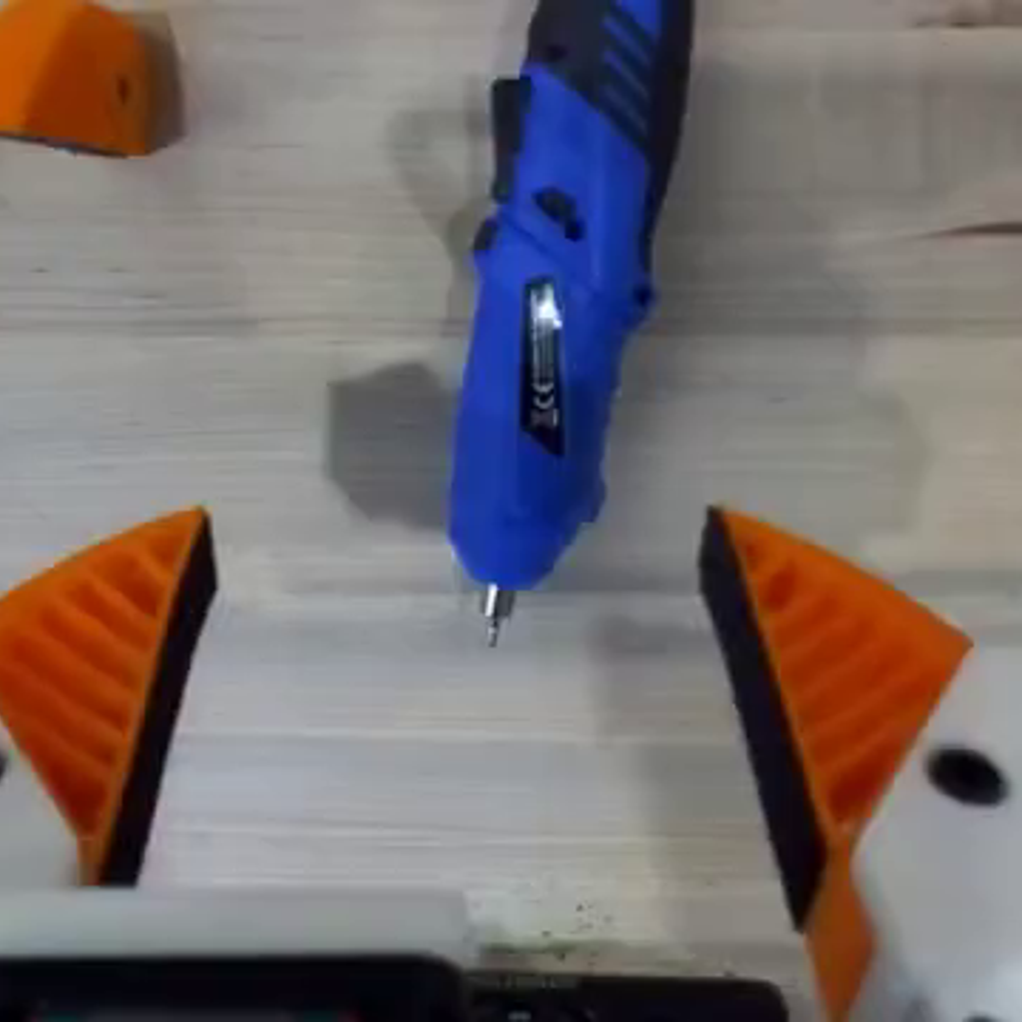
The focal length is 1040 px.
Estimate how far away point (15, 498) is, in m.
0.363
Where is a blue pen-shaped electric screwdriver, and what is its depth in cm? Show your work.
Location: (589, 114)
Edge pixels: (479, 308), (637, 327)
Size in pixels = sqrt((637 - 479)^2 + (327 - 308)^2) = 159 px
True size ≈ 4.7 cm
Distance = focal length * true size / size in pixels = 1040 * 4.7 / 159 = 30.7 cm
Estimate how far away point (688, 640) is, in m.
0.364
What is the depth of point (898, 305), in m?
0.331
